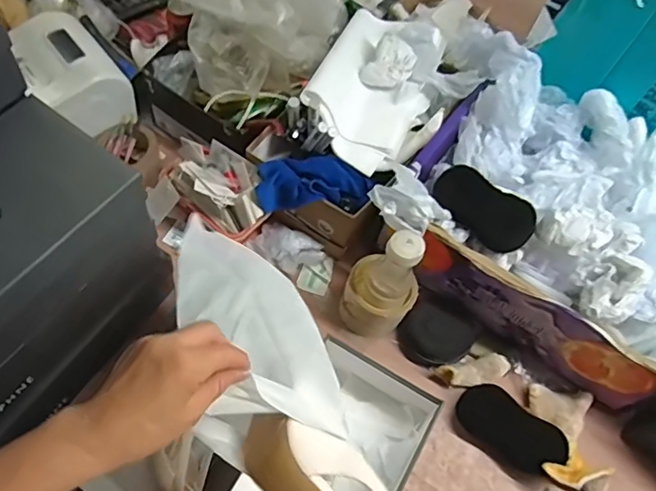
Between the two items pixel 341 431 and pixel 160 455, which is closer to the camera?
pixel 341 431

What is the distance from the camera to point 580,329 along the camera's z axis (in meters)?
0.660

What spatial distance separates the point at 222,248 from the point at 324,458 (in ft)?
0.778

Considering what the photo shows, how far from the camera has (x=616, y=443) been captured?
0.718 metres

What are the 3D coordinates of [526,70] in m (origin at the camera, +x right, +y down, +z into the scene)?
(0.245, -0.218, 0.729)

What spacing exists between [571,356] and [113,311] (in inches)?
22.53

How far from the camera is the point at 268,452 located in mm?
407

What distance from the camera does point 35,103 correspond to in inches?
20.78

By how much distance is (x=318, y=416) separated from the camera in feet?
1.381

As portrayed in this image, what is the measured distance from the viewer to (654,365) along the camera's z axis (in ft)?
2.034

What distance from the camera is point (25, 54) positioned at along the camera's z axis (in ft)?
2.428

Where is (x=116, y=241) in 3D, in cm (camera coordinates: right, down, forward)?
(-22.1, -0.4, 52.3)

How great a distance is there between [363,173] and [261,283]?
1.005 ft

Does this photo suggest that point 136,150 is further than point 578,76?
Yes

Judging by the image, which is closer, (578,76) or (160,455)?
(160,455)

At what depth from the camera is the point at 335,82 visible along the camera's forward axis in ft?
2.583

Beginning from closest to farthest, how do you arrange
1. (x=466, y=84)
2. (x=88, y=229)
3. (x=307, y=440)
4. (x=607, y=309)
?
(x=307, y=440) < (x=88, y=229) < (x=607, y=309) < (x=466, y=84)

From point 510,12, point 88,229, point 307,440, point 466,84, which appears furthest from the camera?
point 510,12

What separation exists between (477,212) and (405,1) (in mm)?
467

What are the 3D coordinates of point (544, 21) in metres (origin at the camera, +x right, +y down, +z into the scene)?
(0.270, -0.284, 0.746)

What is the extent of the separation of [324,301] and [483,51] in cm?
41.8

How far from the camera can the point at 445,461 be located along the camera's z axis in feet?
2.197

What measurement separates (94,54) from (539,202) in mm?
656
